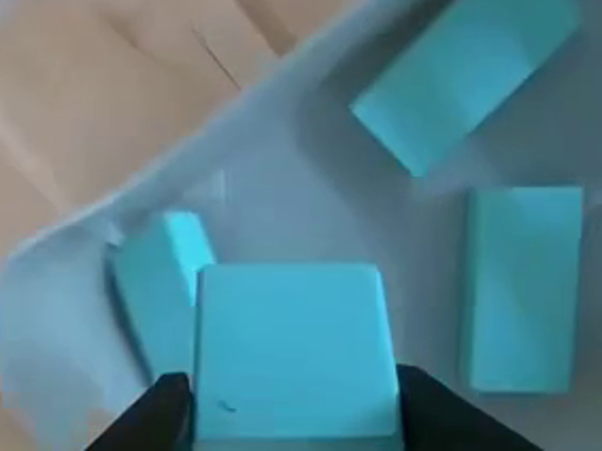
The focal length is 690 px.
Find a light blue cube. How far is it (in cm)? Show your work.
Pixel: (298, 388)
Endpoints: (196, 389), (398, 389)
Span in pixels = 398 - 196 = 202 px
Actual span ~ 2.8 cm
Depth = focal length * actual span / span in pixels = 690 * 2.8 / 202 = 9.6 cm
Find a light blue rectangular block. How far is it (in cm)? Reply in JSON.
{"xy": [160, 258], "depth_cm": 19.9}
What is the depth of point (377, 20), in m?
0.202
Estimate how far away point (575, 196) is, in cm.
19.4
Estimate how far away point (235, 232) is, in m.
0.223
